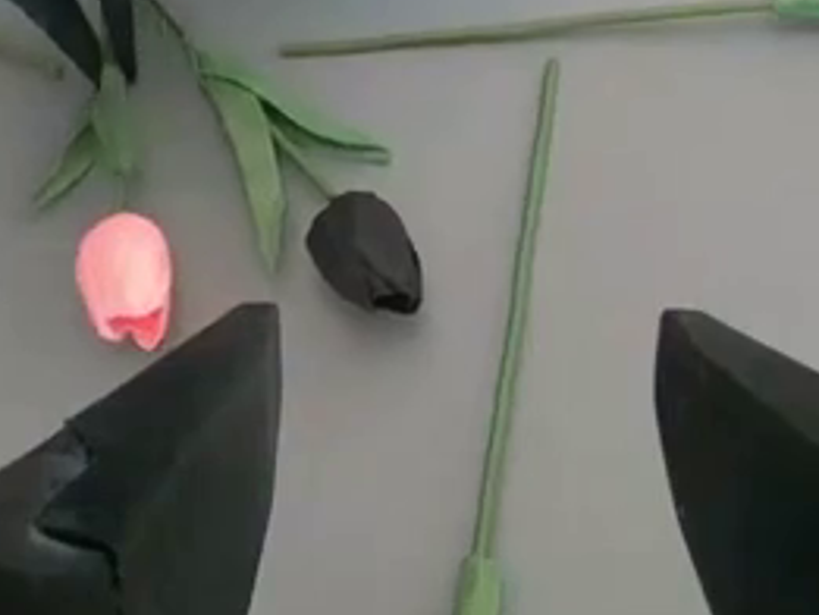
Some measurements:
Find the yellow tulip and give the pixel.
Can't see any yellow tulip
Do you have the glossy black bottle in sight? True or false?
False
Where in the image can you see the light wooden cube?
Not in the image
